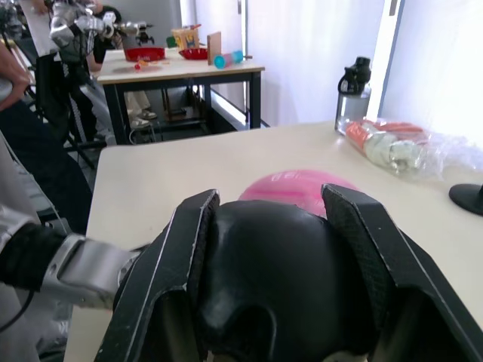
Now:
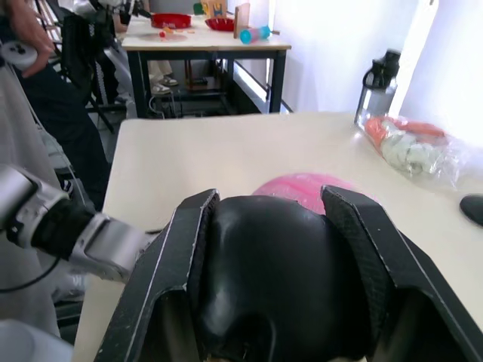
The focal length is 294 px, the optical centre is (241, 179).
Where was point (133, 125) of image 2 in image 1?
[113, 151]
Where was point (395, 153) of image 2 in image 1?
[378, 152]
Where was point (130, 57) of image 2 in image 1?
[106, 91]
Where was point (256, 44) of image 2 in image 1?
[230, 68]
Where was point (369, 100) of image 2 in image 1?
[346, 106]
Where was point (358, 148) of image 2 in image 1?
[342, 152]
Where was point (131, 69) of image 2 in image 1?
[108, 102]
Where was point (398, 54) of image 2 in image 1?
[368, 59]
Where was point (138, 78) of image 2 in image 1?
[116, 109]
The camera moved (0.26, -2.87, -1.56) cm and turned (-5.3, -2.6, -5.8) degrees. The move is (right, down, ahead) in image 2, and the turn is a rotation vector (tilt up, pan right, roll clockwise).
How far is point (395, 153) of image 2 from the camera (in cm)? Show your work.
Match in image 1: (378, 152)
Lens distortion: small
Corrected for the turn = (378, 152) rotated by (5.3, 2.6, 5.8) degrees = (400, 139)
Parallax in y = 139 - 153 = -14 px
Pixels from centre = 139 - 179 = -40 px
Depth = (focal length · move down - pixels from centre · move ahead) / parallax = (294 · (-2.87) - (-40) · (-1.56)) / (-14) = (-843.78 - 62.4) / (-14) = -906.18 / (-14) = 64.7 cm
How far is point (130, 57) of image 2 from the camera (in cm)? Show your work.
Match in image 1: (106, 91)
Lens distortion: small
Corrected for the turn = (106, 91) rotated by (5.3, 2.6, 5.8) degrees = (129, 50)
Parallax in y = 50 - 57 = -7 px, too small to triangulate
Depth ≈ 136.2 cm
